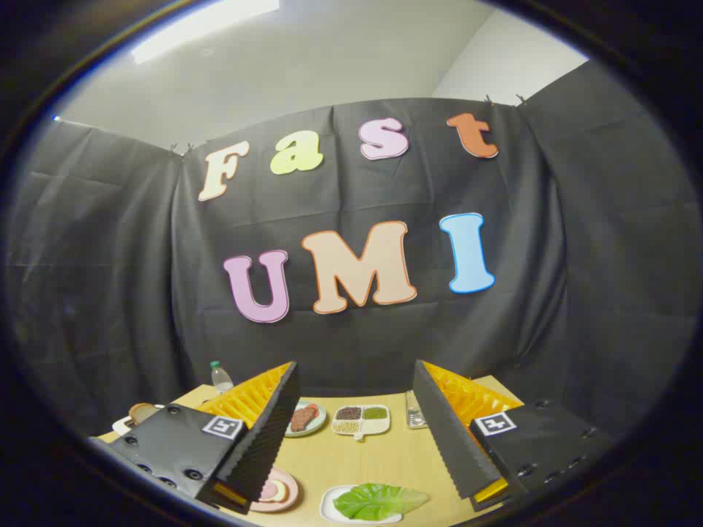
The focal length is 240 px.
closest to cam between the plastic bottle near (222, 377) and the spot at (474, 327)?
The plastic bottle near (222, 377) is the nearer one.
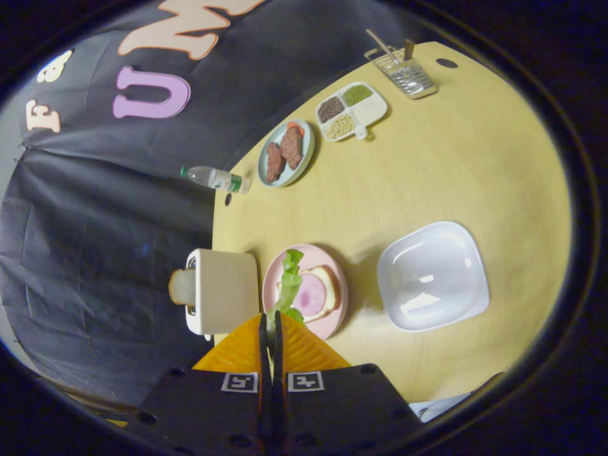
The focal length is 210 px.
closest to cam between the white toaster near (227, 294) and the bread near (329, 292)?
The bread is the nearer one.
